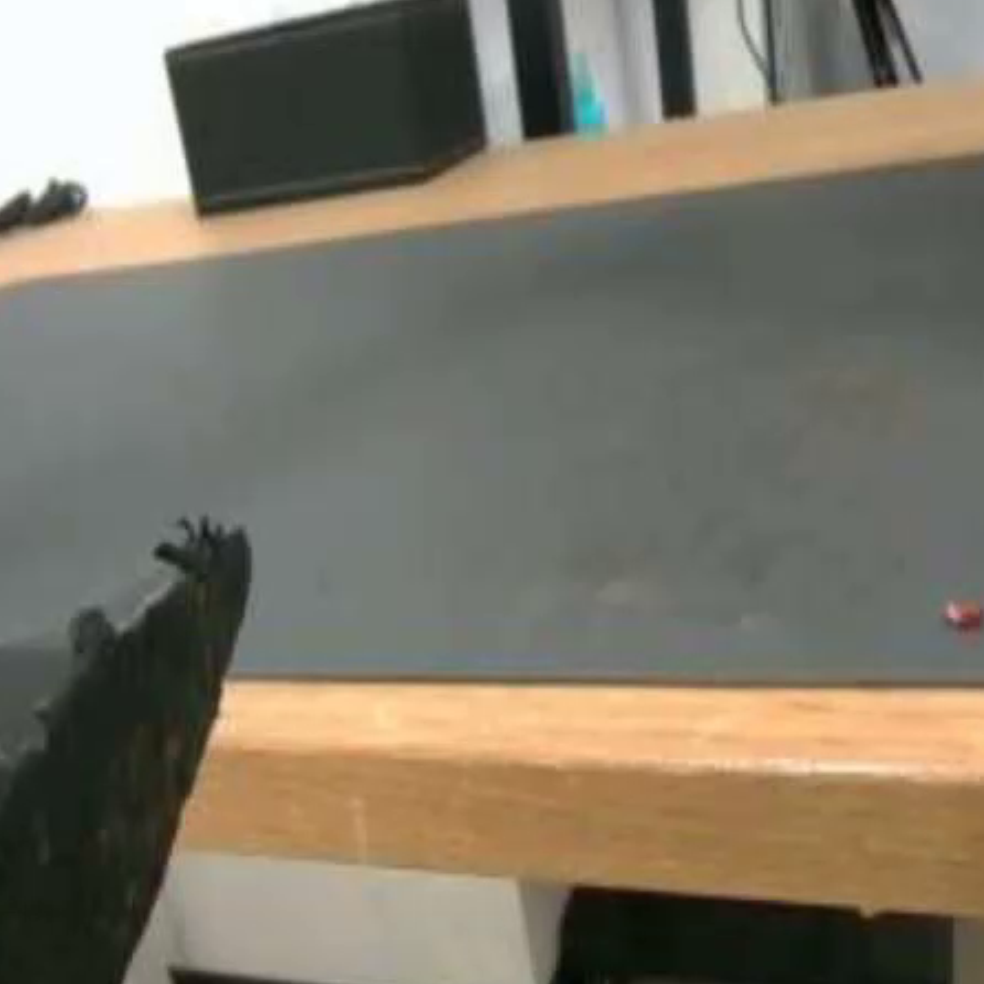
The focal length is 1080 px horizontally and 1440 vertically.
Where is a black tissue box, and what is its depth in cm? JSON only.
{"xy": [356, 98], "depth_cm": 79.6}
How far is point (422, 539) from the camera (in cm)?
32.2
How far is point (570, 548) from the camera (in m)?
0.302
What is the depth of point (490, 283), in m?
0.526
